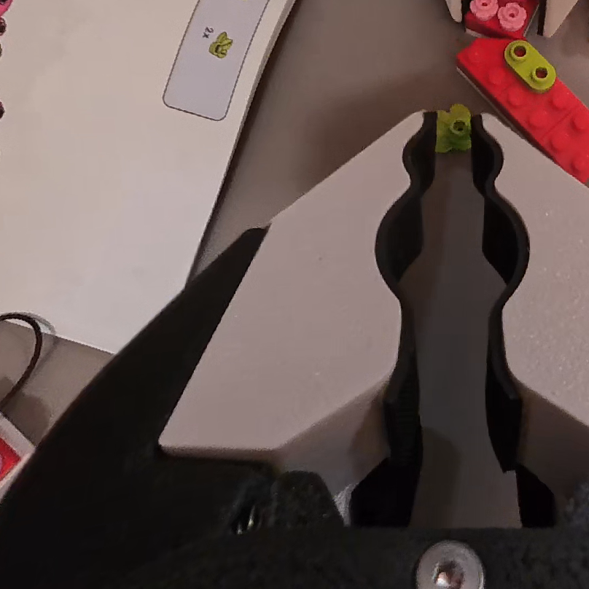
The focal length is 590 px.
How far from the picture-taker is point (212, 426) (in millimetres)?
76

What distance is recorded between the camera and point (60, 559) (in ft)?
0.228

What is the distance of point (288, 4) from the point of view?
0.153 metres

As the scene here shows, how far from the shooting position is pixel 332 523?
0.064m

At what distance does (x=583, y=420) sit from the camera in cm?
6.4

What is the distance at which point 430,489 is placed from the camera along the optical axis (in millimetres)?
152
